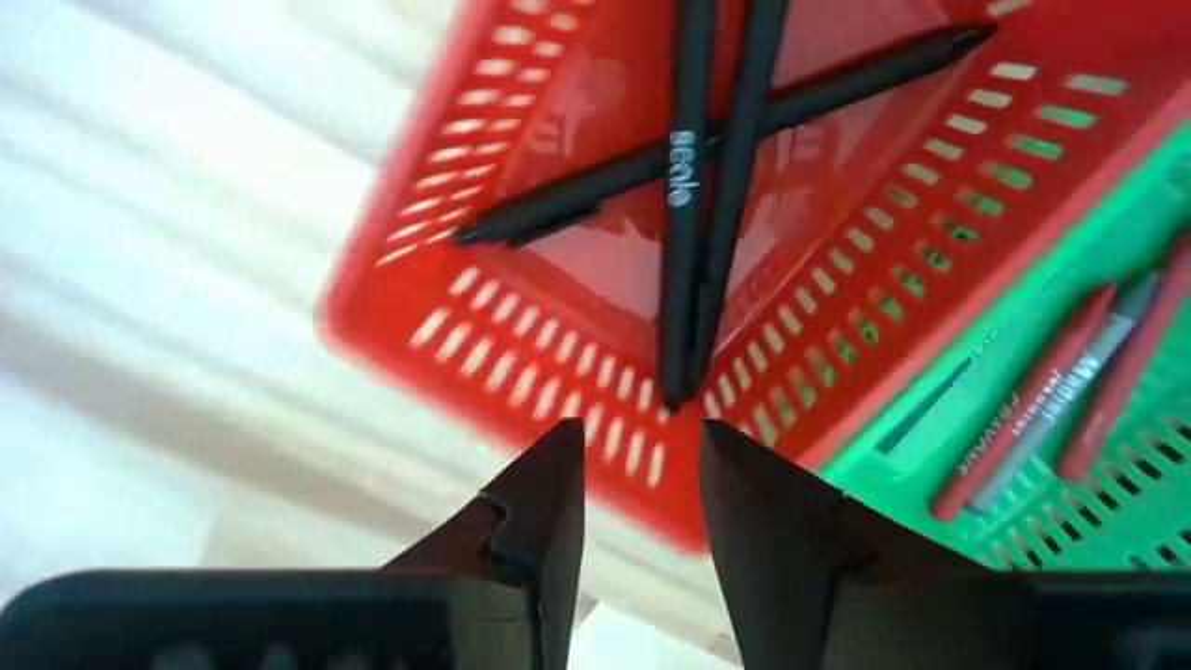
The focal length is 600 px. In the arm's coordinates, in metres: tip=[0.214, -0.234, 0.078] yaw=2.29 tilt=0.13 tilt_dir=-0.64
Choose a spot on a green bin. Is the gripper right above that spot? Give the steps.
Green bin: at (1043, 428)
Where the gripper would land: (659, 318)
Gap right in the image ≈ 0.120 m
Gap up in the image ≈ -0.037 m
Image right, in the arm's axes = (cos(yaw), sin(yaw)) = (cos(2.29), sin(2.29)) = (-0.659, 0.752)
Image up, in the arm's axes = (-sin(yaw), cos(yaw)) = (-0.752, -0.659)
Move = gap right × image right + gap up × image up = 0.120 × (-0.659, 0.752) + (-0.037) × (-0.752, -0.659) = (-0.051, 0.115) m
Target = tip + move = (0.214, -0.234) + (-0.051, 0.115) = (0.163, -0.119) m
Length of the move = √((-0.051)² + 0.115²) = 0.126 m
Lined up (within 0.02 m)? 0.126 ≥ 0.02, so no
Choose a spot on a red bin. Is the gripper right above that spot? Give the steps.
Red bin: at (557, 326)
Where the gripper would land: (659, 318)
Gap right in the image ≈ -0.030 m
Gap up in the image ≈ -0.007 m
Image right, in the arm's axes = (cos(yaw), sin(yaw)) = (cos(2.29), sin(2.29)) = (-0.659, 0.752)
Image up, in the arm's axes = (-sin(yaw), cos(yaw)) = (-0.752, -0.659)
Move = gap right × image right + gap up × image up = -0.030 × (-0.659, 0.752) + (-0.007) × (-0.752, -0.659) = (0.025, -0.018) m
Target = tip + move = (0.214, -0.234) + (0.025, -0.018) = (0.239, -0.252) m
Length of the move = √(0.025² + (-0.018)²) = 0.031 m
Lined up (within 0.02 m)? 0.031 ≥ 0.02, so no
